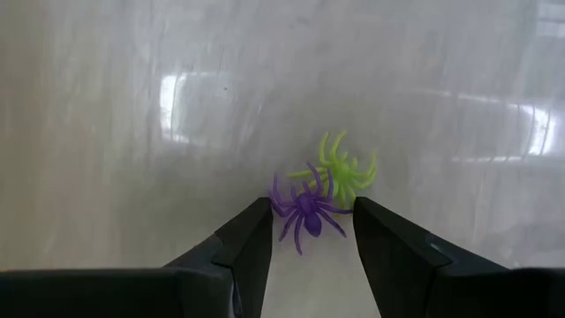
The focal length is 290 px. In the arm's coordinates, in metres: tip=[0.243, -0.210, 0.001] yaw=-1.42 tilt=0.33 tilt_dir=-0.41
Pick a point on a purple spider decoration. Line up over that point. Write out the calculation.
Purple spider decoration: at (305, 205)
Going straight down, the gripper lands at: (311, 211)
Offset right in the picture ≈ -0.004 m
Offset up in the picture ≈ 0.004 m
Picture right, in the arm's axes = (cos(yaw), sin(yaw)) = (cos(-1.42), sin(-1.42)) = (0.150, -0.989)
Picture up, in the arm's axes = (-sin(yaw), cos(yaw)) = (0.989, 0.150)
Move = offset right · picture right + offset up · picture up = -0.004 · (0.150, -0.989) + 0.004 · (0.989, 0.150) = (0.003, 0.005) m
Target = tip + move = (0.243, -0.210) + (0.003, 0.005) = (0.246, -0.205) m
Length of the move = √(0.003² + 0.005²) = 0.006 m
Lined up already (within 0.02 m)? 0.006 < 0.02, so yes
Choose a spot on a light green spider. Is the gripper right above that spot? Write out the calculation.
Light green spider: at (342, 168)
Going straight down, the gripper lands at: (311, 211)
Offset right in the picture ≈ 0.011 m
Offset up in the picture ≈ 0.017 m
Picture right, in the arm's axes = (cos(yaw), sin(yaw)) = (cos(-1.42), sin(-1.42)) = (0.150, -0.989)
Picture up, in the arm's axes = (-sin(yaw), cos(yaw)) = (0.989, 0.150)
Move = offset right · picture right + offset up · picture up = 0.011 · (0.150, -0.989) + 0.017 · (0.989, 0.150) = (0.018, -0.008) m
Target = tip + move = (0.243, -0.210) + (0.018, -0.008) = (0.261, -0.218) m
Length of the move = √(0.018² + (-0.008)²) = 0.01970 m
Lined up (within 0.02 m)? 0.01970 < 0.02, so yes
